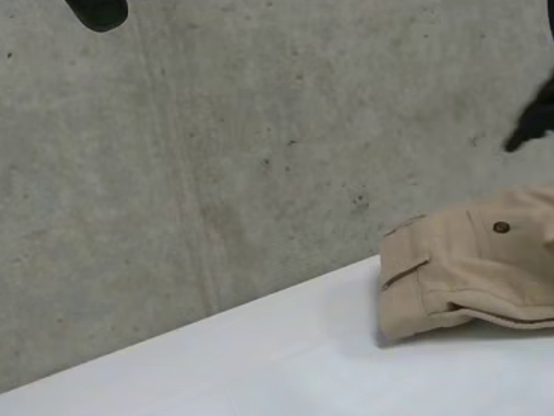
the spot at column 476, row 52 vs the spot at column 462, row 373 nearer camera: spot at column 462, row 373
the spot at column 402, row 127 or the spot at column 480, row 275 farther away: spot at column 402, row 127
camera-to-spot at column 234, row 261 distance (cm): 69.7
